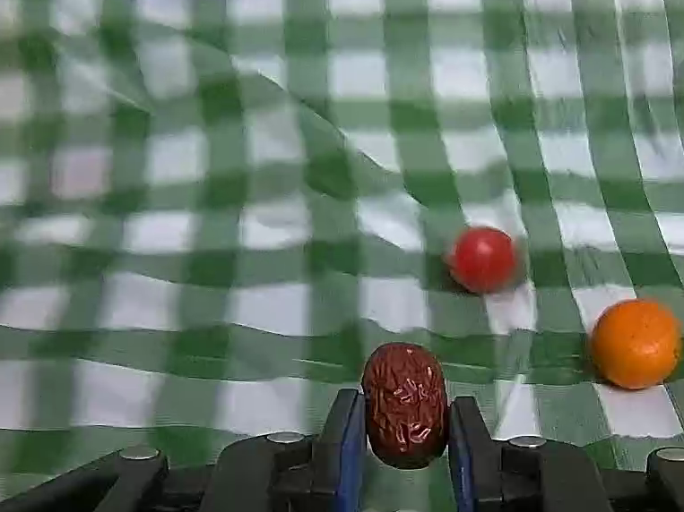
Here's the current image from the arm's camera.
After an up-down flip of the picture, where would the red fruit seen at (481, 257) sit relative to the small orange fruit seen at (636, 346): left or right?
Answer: left
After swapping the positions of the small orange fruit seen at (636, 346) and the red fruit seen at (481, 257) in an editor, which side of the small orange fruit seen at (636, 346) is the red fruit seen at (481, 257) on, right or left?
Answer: right
